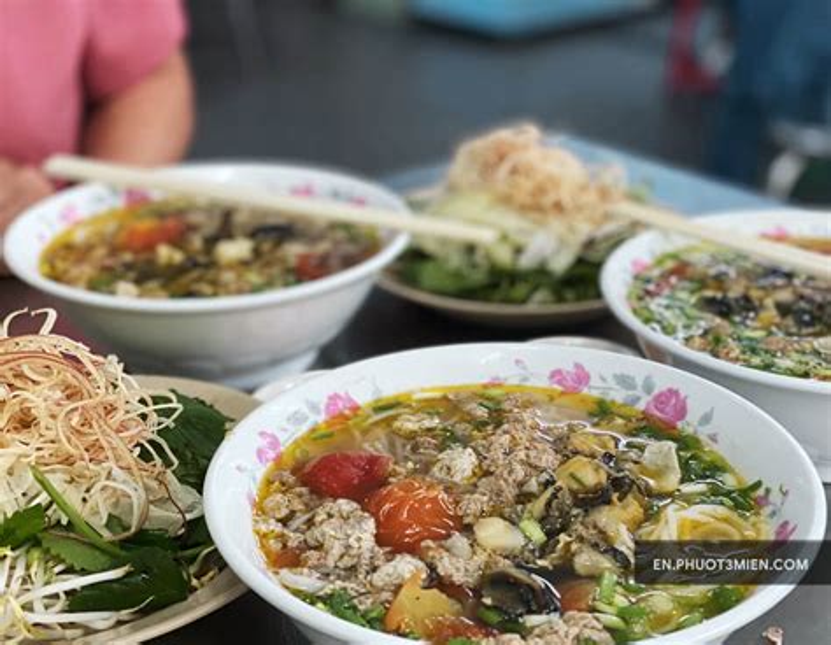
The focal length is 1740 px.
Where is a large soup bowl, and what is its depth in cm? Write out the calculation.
Position in the image: (209, 321)
Edges: (9, 265), (370, 286)
Size in the image = sqrt((370 - 9)**2 + (286 - 265)**2) = 362 px
Physical size ~ 17.2 cm
Distance = focal length * physical size / size in the image = 1740 * 17.2 / 362 = 82.7 cm
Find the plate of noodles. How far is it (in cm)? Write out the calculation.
Position in the image: (528, 230)
Edges: (398, 295), (625, 179)
Size in the image = sqrt((625 - 398)**2 + (295 - 179)**2) = 255 px
Physical size ~ 13.7 cm
Distance = focal length * physical size / size in the image = 1740 * 13.7 / 255 = 93.5 cm
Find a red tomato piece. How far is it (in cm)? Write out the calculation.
Position in the image: (411, 514)
Edges: (372, 514), (456, 516)
Size in the image = sqrt((456 - 372)**2 + (516 - 514)**2) = 84 px
Physical size ~ 3.3 cm
Distance = focal length * physical size / size in the image = 1740 * 3.3 / 84 = 68.4 cm
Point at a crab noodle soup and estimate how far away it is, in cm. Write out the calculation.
Position in the image: (198, 249)
Edges: (44, 253), (377, 246)
Size in the image = sqrt((377 - 44)**2 + (253 - 246)**2) = 333 px
Physical size ~ 17.5 cm
Distance = focal length * physical size / size in the image = 1740 * 17.5 / 333 = 91.4 cm
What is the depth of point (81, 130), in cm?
116.0
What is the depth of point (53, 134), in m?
1.110
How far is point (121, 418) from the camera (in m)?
0.697
